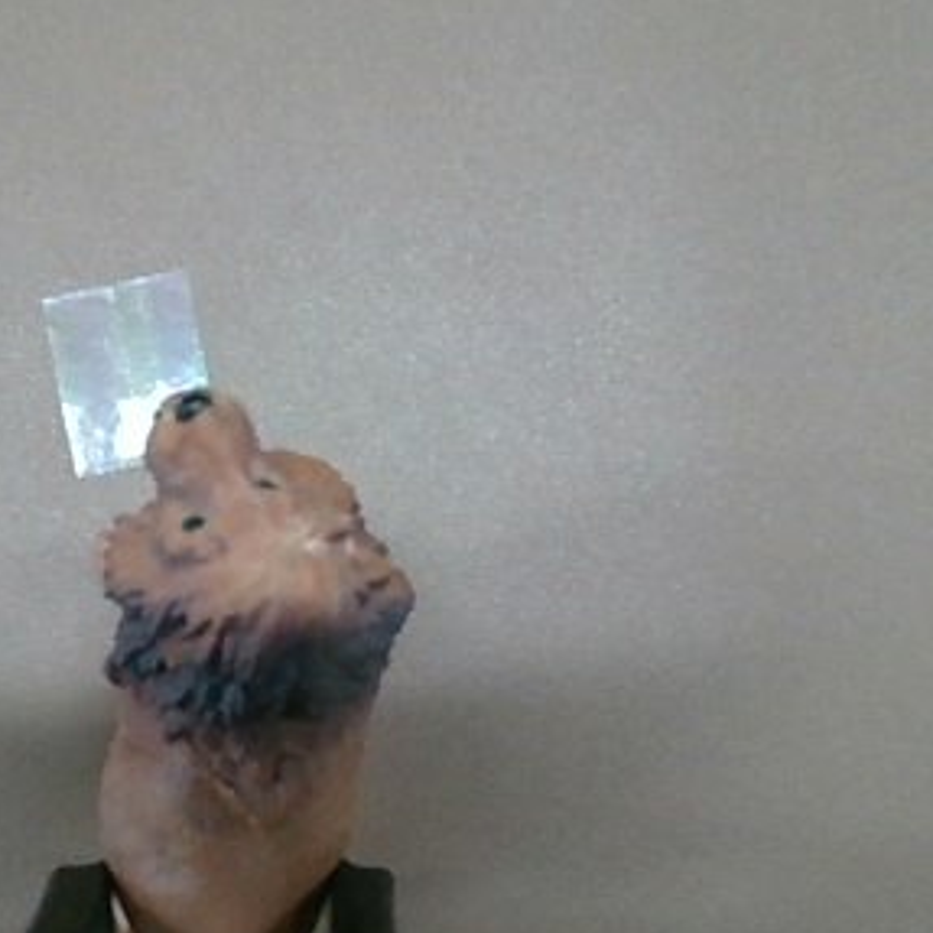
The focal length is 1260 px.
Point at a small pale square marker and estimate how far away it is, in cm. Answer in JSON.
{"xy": [128, 372], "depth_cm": 19.9}
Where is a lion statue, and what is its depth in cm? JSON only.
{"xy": [232, 749], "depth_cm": 12.7}
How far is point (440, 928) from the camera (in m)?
0.195
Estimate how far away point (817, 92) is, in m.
0.208
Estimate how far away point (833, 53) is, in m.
0.209
